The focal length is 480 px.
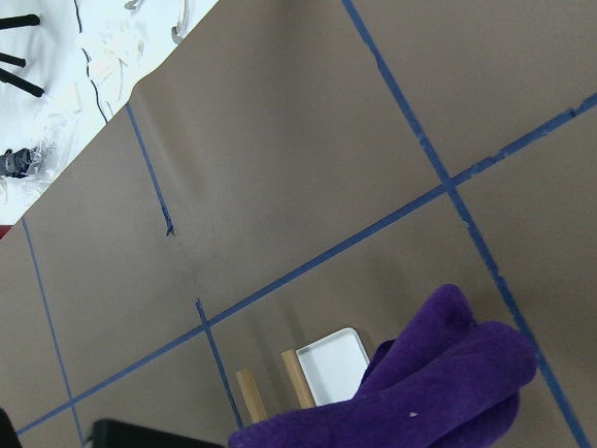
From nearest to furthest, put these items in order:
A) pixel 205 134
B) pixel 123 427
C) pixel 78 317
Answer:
pixel 123 427 → pixel 205 134 → pixel 78 317

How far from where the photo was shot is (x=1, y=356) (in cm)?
107.2

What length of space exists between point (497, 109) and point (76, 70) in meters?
0.943

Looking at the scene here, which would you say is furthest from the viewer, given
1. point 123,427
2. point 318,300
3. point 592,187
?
point 318,300

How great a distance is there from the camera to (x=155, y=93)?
770 mm

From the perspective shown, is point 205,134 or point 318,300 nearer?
point 318,300

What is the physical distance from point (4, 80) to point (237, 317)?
919 millimetres

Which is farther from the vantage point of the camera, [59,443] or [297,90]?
[59,443]

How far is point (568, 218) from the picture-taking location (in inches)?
17.24

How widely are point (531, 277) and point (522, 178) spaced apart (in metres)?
0.096

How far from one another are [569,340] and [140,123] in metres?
0.678

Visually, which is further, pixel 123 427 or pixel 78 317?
pixel 78 317

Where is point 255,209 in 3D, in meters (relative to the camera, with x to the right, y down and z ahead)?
(-0.059, -0.020, 0.651)

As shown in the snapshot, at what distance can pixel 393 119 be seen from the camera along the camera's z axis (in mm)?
537

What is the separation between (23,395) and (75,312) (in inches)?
11.29

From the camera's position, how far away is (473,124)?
48.7 centimetres

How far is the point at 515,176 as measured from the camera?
1.524 feet

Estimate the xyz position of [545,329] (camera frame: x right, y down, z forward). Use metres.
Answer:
(0.233, 0.100, 0.447)

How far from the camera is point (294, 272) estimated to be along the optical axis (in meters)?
0.614

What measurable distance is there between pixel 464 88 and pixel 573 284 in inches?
8.61

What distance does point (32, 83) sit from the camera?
3.896ft

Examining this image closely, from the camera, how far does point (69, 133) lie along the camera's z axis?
42.52 inches

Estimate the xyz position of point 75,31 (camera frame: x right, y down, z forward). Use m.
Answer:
(-0.501, -0.433, 1.076)
